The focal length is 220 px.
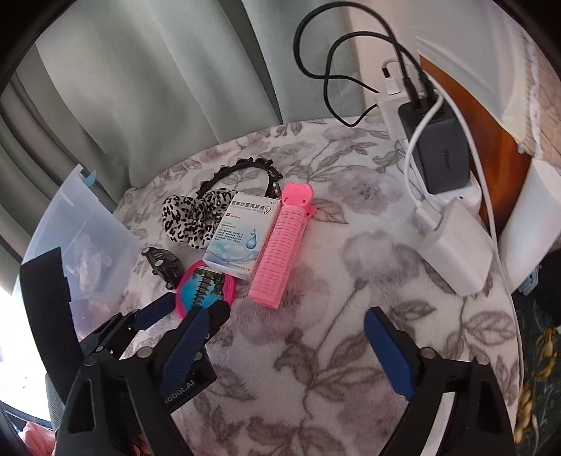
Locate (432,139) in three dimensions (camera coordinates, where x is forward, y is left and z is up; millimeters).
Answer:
(100, -93, 68)

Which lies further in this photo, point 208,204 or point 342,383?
point 208,204

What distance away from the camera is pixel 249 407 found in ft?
0.406

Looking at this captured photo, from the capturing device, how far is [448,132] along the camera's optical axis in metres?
0.091

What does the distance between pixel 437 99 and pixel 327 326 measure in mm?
172

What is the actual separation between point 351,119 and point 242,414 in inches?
14.69

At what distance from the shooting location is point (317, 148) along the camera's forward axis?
253mm

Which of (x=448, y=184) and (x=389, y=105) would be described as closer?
(x=448, y=184)

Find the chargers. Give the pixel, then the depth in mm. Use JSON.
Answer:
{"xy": [452, 253], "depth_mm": 102}

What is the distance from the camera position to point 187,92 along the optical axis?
245 mm

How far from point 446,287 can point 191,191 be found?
33.8 cm

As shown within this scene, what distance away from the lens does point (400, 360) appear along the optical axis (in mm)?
65

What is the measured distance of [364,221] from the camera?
0.175 meters

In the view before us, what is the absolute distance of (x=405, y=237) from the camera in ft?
0.504

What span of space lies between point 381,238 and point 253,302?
116 millimetres

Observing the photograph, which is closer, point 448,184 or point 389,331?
point 389,331

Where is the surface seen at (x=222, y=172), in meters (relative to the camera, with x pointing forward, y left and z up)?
(0.283, 0.087, 0.106)

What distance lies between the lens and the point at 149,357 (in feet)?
0.204
